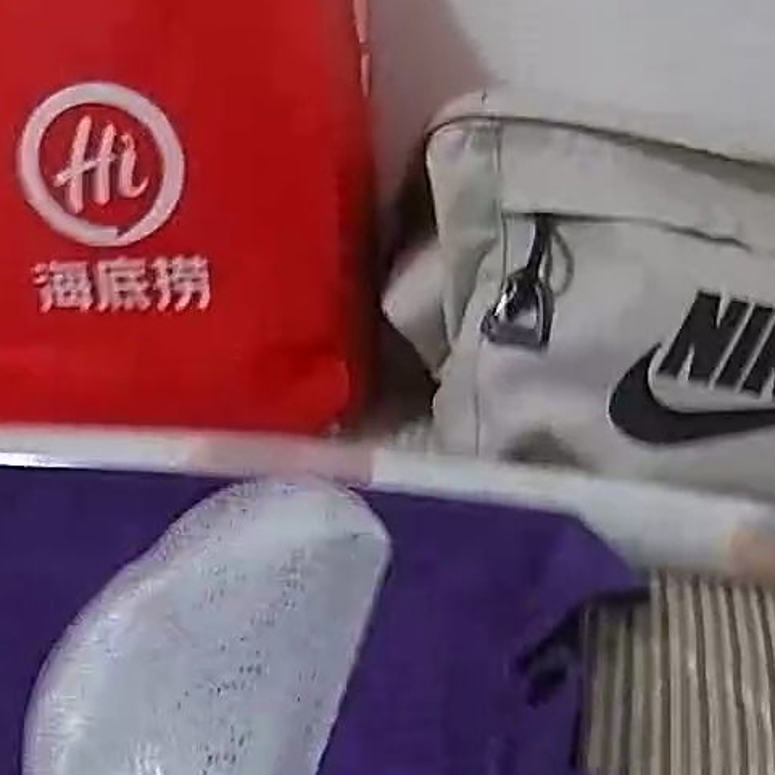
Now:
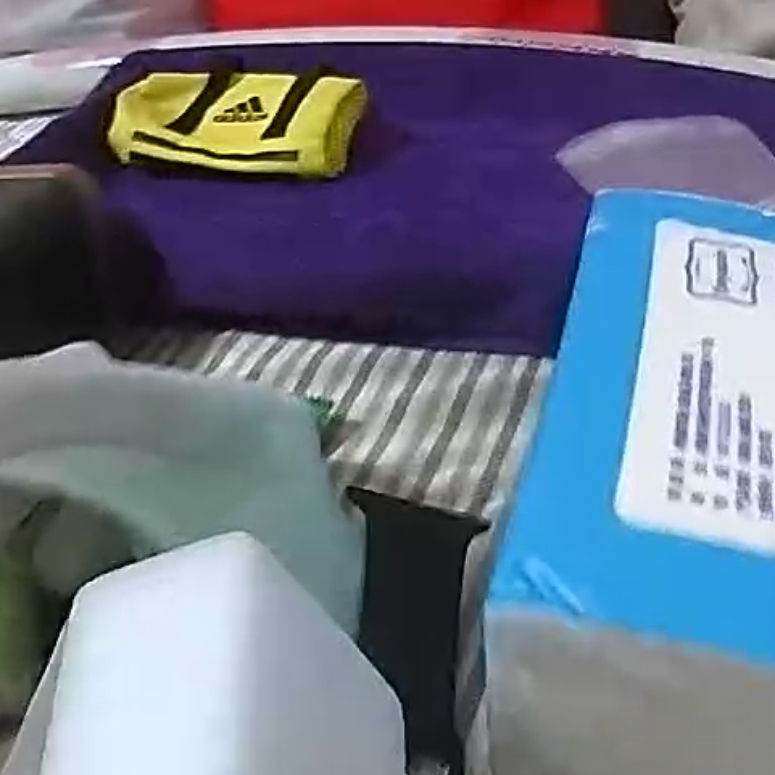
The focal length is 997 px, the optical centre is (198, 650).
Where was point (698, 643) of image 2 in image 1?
out of view
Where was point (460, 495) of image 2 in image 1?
out of view
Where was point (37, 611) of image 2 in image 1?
out of view
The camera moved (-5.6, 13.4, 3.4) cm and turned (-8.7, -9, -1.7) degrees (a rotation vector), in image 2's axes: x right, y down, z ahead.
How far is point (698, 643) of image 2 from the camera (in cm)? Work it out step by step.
Same point in image 1: out of view, so can't triangulate
Estimated depth ≈ 12.9 cm
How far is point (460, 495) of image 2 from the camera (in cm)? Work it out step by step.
Same point in image 1: out of view, so can't triangulate
Estimated depth ≈ 24.3 cm
